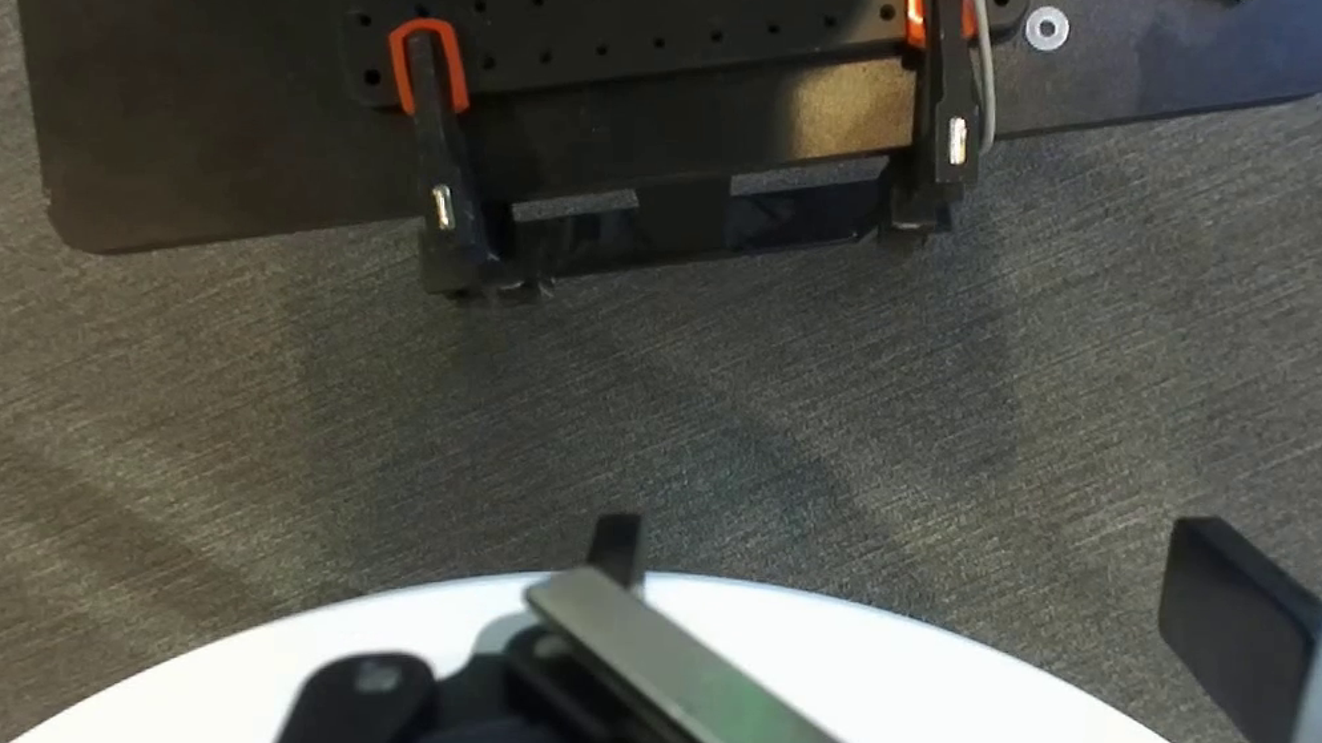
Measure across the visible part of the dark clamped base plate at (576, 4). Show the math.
True span ≈ 24.5 cm
Edge pixels: (335, 17), (902, 17)
Span in pixels = 902 - 335 = 567 px
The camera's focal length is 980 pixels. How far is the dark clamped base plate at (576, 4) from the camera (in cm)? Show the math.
Depth = focal length · true span / span in pixels = 980 · 24.5 / 567 = 42.3 cm
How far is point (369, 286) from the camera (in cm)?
105.8
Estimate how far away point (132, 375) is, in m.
1.060
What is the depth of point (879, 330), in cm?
104.6
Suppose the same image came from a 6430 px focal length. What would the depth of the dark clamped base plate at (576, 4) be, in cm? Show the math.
Depth = focal length · true span / span in pixels = 6430 · 24.5 / 567 = 277.8 cm
